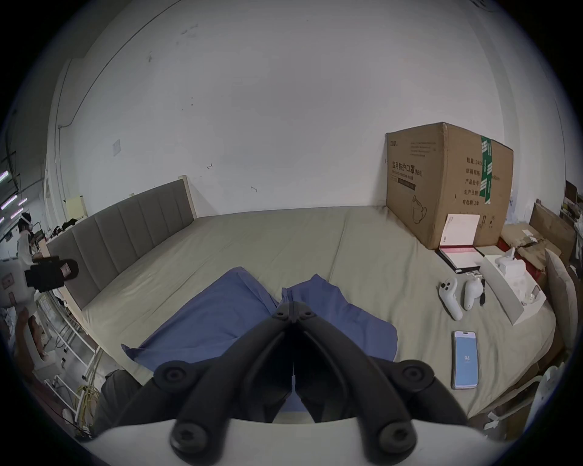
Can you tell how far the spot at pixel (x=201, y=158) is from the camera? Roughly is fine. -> 45 in, roughly.
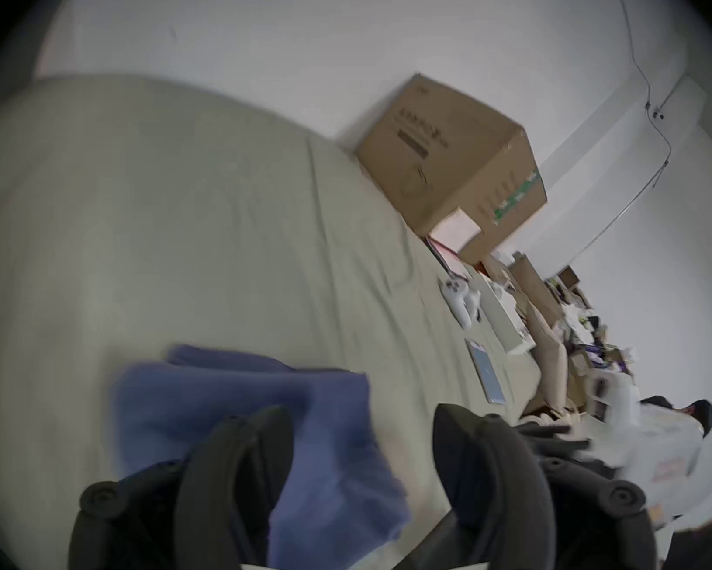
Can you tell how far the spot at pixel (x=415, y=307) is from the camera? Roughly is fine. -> 18 in, roughly.
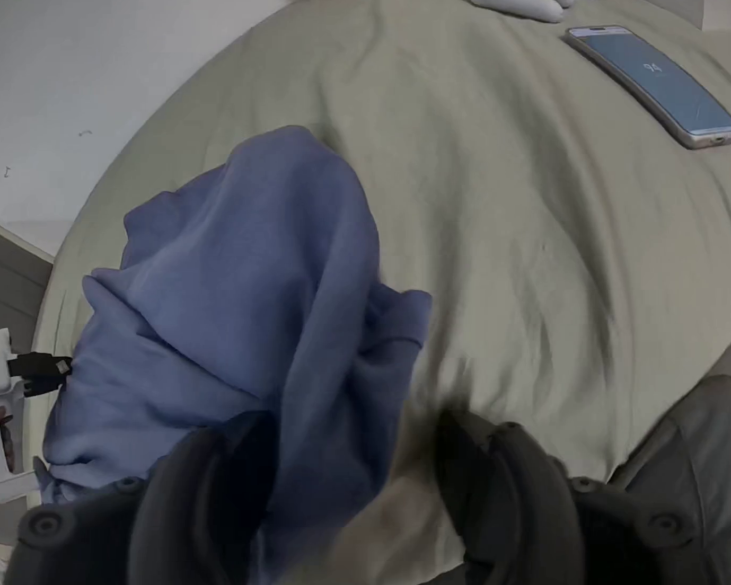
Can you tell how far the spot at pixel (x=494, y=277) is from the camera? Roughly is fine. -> 4 in, roughly.
